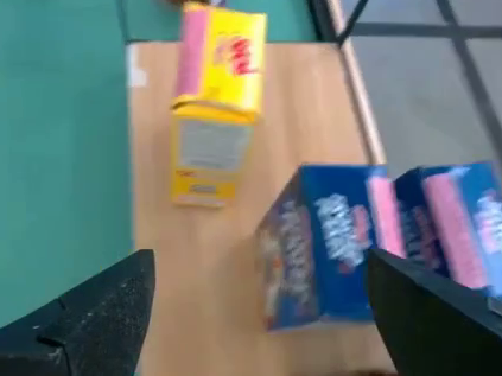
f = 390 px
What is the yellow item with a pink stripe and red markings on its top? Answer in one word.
Box

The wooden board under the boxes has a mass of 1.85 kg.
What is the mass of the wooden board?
The wooden board has a mass of 1.85 kg.

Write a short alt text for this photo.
A blurry view past two black gripper fingers of small colourful boxes on a light wooden surface.

Where does the blue box at <312, 249> sit, left or right, with respect to the gripper?
Right

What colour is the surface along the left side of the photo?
The surface along the left side is green.

